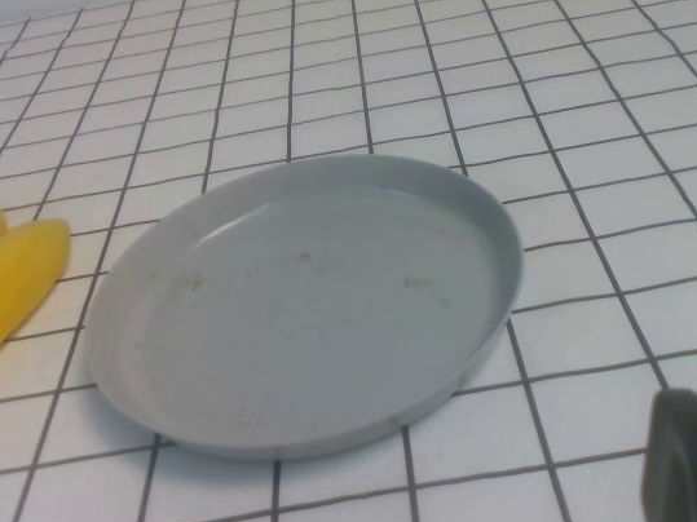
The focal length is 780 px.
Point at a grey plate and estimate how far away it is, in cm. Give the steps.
Location: (304, 314)
Edges: (87, 367), (523, 251)
Apparent size = sqrt((523 - 87)^2 + (367 - 251)^2) = 451 px
Real size ≈ 18.8 cm
Depth = focal length * real size / apparent size = 780 * 18.8 / 451 = 32.5 cm
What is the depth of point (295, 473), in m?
0.286
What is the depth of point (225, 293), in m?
0.368
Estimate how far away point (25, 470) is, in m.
0.305
